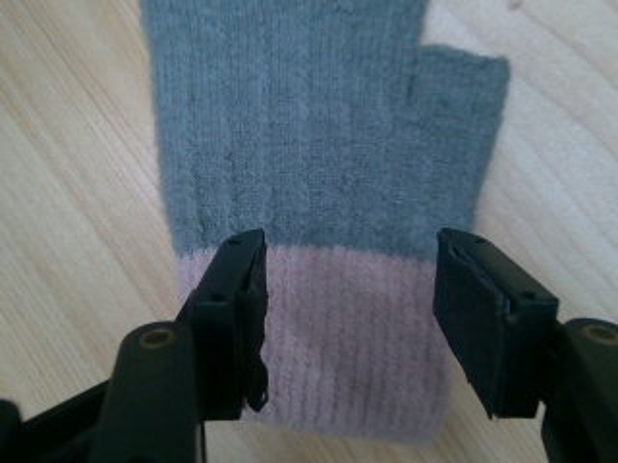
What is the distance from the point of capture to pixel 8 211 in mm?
151

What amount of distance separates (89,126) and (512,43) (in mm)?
141

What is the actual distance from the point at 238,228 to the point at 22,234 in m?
0.084

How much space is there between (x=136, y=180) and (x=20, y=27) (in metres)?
0.070

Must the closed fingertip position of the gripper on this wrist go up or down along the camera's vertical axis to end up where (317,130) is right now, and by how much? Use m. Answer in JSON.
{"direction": "up", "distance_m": 0.037}

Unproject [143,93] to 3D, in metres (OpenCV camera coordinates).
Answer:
(-0.056, -0.047, 0.143)

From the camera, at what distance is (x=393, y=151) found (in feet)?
0.410

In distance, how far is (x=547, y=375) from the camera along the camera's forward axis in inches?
2.68

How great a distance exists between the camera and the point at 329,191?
0.413 ft

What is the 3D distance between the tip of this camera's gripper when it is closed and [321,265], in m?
0.015

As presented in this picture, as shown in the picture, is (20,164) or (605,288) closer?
(605,288)

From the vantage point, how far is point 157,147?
14.0 centimetres

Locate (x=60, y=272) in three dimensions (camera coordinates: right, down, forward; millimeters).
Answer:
(-87, 15, 149)

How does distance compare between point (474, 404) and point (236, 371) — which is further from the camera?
point (474, 404)

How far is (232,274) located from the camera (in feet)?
0.260

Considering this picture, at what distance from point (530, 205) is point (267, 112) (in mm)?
85

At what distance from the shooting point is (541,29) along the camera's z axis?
0.124 metres

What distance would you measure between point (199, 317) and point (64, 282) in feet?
0.344

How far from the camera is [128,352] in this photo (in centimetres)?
6.3

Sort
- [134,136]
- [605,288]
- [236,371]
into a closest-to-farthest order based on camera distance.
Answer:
1. [236,371]
2. [605,288]
3. [134,136]

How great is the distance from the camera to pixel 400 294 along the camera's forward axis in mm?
111

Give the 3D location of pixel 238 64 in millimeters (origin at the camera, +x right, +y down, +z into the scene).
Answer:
(-22, -53, 132)

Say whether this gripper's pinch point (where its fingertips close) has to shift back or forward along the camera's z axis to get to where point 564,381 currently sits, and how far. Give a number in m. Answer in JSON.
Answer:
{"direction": "back", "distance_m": 0.049}

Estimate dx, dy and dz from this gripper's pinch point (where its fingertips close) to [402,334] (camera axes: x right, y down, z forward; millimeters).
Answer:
(16, 23, 5)

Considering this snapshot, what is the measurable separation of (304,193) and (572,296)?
8.7 cm

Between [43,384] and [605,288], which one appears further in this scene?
[43,384]

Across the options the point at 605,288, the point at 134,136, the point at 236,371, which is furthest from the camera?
the point at 134,136
